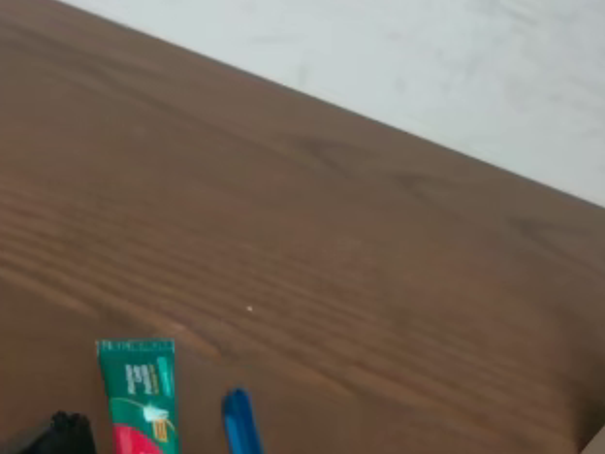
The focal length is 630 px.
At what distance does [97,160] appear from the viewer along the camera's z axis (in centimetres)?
42.1

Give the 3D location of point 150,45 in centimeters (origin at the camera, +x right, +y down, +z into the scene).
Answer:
(-13.3, -16.2, 58.2)

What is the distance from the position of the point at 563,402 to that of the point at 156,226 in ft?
0.876

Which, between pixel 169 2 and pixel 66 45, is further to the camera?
pixel 169 2

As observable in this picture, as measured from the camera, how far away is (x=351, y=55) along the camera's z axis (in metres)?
0.576

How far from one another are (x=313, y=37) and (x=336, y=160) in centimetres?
12.8

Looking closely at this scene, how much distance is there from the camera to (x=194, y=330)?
1.083 feet

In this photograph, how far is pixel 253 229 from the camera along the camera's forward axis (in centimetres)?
41.2

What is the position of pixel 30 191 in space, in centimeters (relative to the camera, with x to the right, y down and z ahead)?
(-15.2, -2.0, 37.8)

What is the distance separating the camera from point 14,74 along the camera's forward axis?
18.53 inches

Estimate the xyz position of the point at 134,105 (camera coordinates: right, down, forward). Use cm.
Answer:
(-12.3, -9.1, 48.9)

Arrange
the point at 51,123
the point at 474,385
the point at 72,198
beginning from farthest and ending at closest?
the point at 51,123 > the point at 72,198 > the point at 474,385

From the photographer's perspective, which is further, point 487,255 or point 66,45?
point 66,45

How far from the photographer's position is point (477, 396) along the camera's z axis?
35.0 centimetres

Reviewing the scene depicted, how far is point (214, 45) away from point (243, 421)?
40.2 centimetres

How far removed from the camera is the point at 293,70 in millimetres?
594

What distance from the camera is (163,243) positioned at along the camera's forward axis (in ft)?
1.234

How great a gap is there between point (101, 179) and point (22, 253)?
0.082 m

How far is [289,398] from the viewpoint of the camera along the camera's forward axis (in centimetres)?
31.3

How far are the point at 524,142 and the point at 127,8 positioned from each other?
39.0cm

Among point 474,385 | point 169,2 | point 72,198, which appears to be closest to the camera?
point 474,385

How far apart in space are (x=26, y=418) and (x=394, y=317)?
0.671 feet

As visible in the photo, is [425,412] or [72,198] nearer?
[425,412]
